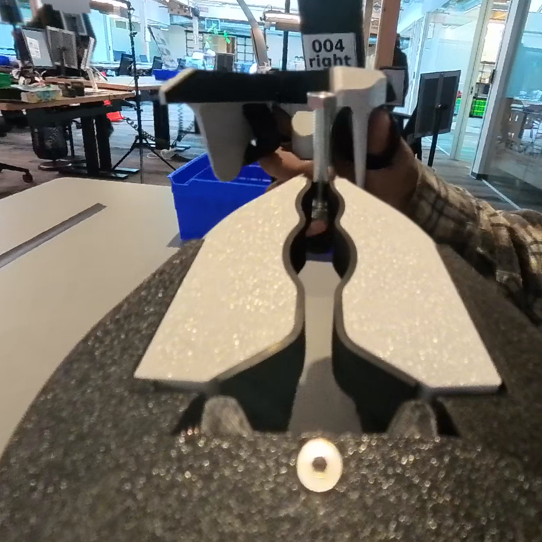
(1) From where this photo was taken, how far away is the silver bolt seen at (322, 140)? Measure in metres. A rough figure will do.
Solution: around 0.12 metres
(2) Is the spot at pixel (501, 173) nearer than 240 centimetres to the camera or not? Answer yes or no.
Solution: no
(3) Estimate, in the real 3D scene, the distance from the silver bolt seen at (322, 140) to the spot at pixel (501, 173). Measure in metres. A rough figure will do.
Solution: around 4.51 metres
